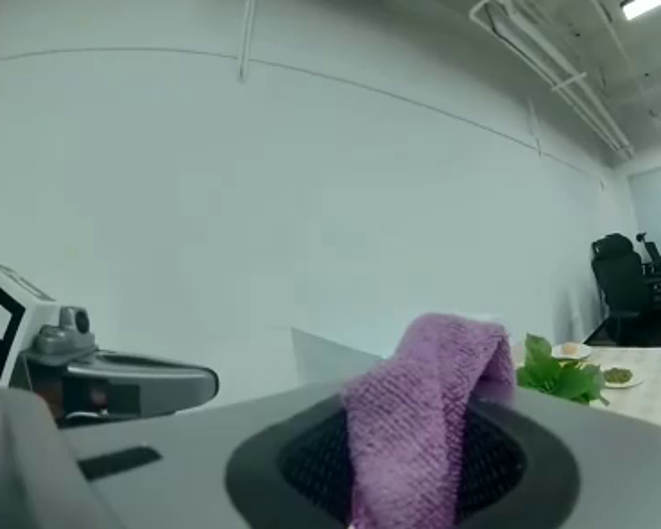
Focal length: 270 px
Q: What's the depth to the point at [454, 452]?
A: 0.064 metres
Q: The point at [348, 40]: less than 3 metres from camera? Reply YES or NO.
A: YES
Q: Estimate the distance between the camera and the purple cloth. Not visible? Then just say "skip".
A: 0.059 metres
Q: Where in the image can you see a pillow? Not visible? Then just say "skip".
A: skip
